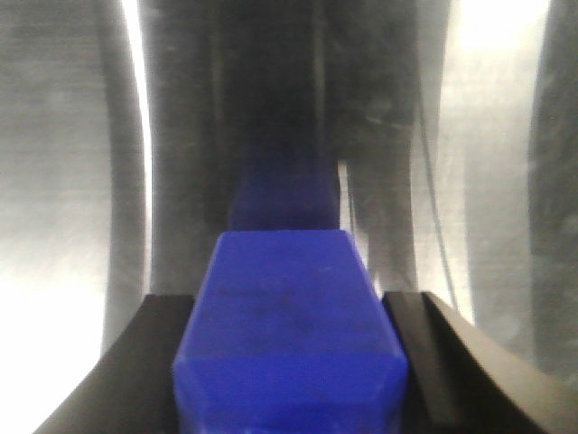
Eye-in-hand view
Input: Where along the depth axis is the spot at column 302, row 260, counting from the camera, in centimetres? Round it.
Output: 11
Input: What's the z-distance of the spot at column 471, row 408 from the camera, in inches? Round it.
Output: 3
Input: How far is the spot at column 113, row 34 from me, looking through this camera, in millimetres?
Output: 145
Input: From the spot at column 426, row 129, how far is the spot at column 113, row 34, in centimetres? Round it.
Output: 11
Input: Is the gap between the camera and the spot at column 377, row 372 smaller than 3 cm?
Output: No.
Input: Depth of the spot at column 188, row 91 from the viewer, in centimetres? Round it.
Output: 15
